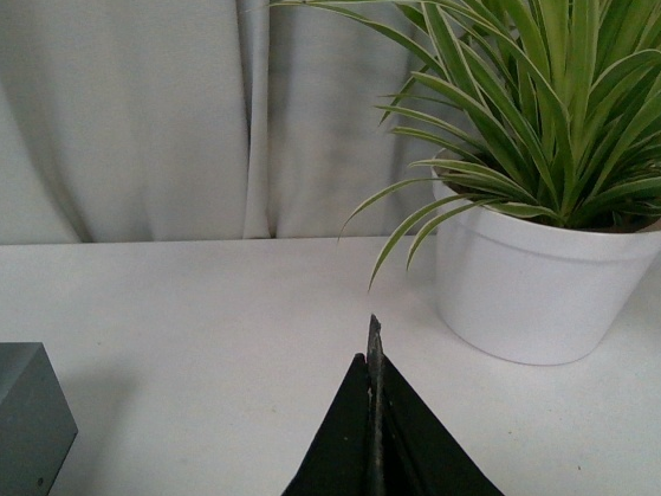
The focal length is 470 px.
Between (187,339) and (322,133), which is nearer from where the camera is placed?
(187,339)

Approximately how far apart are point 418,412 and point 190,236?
1.687 ft

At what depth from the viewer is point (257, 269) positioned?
0.502 metres

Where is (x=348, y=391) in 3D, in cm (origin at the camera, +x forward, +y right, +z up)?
(8.2, 0.3, -2.5)

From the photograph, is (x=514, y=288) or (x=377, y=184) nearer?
(x=514, y=288)

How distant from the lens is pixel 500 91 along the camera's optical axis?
328 millimetres

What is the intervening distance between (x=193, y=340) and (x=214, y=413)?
8.7cm

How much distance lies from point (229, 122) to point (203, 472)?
0.316 metres

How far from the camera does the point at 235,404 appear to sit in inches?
13.49

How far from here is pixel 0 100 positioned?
0.434 meters

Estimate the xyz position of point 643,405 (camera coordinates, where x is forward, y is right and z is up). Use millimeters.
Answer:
(350, 233, -117)

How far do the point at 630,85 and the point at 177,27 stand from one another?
1.158 ft

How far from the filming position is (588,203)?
33.1 cm

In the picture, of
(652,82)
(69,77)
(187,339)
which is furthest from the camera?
(69,77)

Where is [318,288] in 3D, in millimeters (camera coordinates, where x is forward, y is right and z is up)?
(473, -12, -41)

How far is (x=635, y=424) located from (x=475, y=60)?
28.1 centimetres

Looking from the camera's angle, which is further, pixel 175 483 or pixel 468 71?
pixel 468 71

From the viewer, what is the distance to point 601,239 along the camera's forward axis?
293 millimetres

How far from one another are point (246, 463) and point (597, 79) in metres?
0.314

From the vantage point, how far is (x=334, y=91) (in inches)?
18.46

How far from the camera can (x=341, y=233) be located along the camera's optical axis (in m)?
0.568

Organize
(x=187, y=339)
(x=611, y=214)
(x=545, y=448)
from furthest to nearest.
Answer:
(x=187, y=339) → (x=611, y=214) → (x=545, y=448)

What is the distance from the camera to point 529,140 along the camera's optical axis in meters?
0.336
